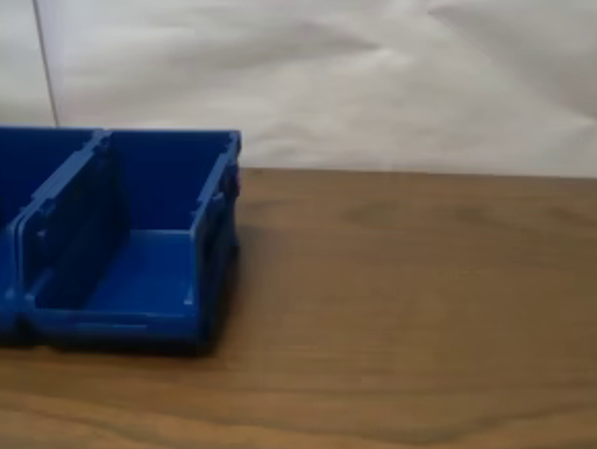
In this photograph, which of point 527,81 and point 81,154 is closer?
point 81,154

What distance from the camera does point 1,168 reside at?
1.573 ft

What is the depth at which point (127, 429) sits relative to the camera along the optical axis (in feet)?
1.082

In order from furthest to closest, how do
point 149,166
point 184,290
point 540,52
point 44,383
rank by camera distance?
point 540,52, point 149,166, point 184,290, point 44,383

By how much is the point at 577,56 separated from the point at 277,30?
0.236 metres

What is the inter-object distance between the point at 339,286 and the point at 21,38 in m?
0.353

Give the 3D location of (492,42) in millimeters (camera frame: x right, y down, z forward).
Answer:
(152, -141, 538)

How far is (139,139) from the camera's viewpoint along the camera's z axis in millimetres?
465

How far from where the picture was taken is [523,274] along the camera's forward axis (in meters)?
0.453

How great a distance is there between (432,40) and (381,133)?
8.6cm

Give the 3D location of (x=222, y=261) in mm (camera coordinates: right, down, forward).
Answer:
(-46, 23, 409)

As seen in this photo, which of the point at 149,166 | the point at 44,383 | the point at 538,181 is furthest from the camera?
the point at 538,181

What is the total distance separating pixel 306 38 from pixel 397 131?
10.8 centimetres

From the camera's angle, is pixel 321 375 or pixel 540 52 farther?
pixel 540 52

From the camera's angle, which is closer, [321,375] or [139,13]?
[321,375]

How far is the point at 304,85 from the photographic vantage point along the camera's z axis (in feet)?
1.868

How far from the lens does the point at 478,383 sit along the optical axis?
1.176ft

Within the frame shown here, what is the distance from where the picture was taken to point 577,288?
43.8cm

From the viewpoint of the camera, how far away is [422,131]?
1.891 feet

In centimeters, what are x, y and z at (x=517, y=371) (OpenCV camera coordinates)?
(12.0, 8.0, 36.7)

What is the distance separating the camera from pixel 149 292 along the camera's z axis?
0.427m

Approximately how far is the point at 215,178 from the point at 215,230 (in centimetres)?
3.0

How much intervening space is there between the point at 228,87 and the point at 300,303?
232 millimetres
